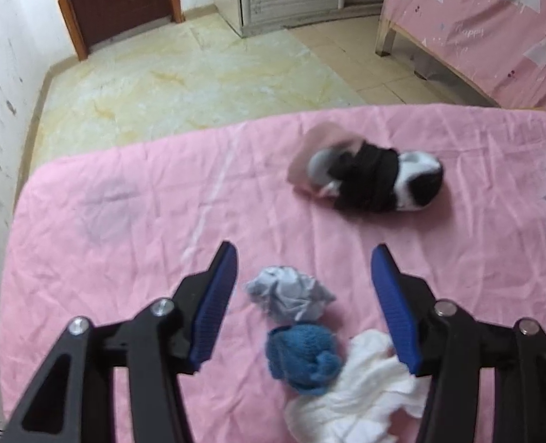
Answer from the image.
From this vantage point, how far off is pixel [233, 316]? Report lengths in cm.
15.7 cm
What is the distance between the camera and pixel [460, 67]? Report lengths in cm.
106.4 cm
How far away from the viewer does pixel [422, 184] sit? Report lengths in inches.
6.2 in
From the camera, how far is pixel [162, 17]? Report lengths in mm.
1819 mm
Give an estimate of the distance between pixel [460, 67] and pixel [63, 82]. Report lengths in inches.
98.2 in
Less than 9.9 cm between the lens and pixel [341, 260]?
no
